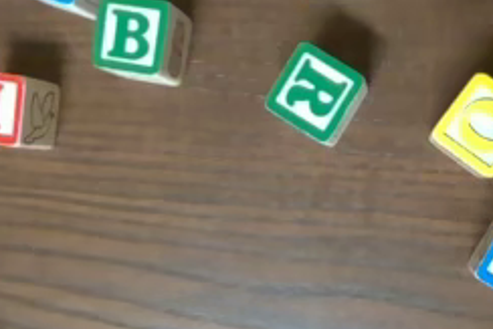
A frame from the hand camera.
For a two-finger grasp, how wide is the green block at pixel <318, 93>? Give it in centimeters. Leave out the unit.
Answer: 3.2
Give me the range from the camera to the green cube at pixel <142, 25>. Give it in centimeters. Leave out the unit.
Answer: 26.3
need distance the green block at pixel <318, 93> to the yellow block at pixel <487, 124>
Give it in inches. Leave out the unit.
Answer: 2.6
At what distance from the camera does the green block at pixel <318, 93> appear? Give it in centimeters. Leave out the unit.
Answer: 25.5
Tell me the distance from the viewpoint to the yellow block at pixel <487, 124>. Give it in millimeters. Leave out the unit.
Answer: 245
